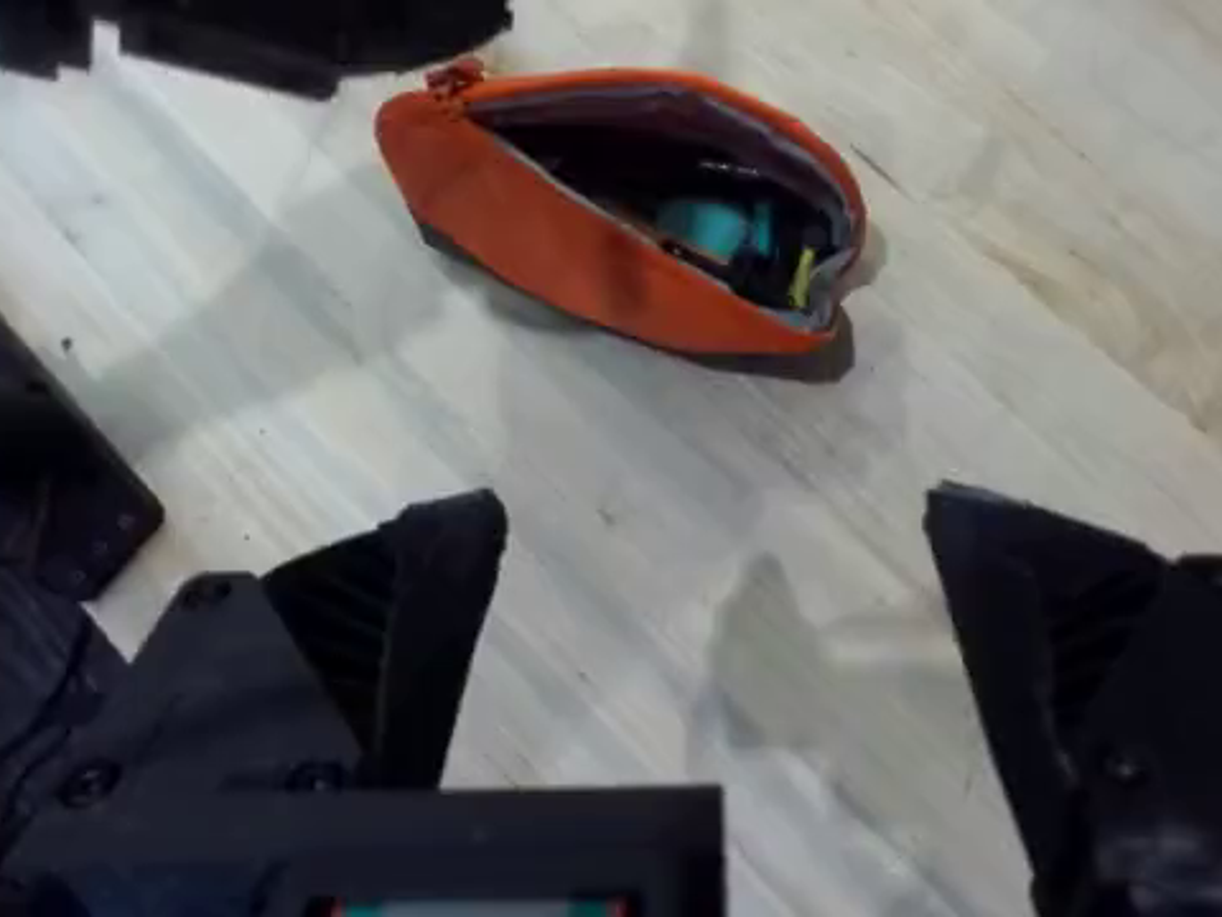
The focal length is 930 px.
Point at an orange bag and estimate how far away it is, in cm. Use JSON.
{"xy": [665, 131], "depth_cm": 40.3}
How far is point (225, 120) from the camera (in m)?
0.516
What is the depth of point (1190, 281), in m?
0.409
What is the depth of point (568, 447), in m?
0.459
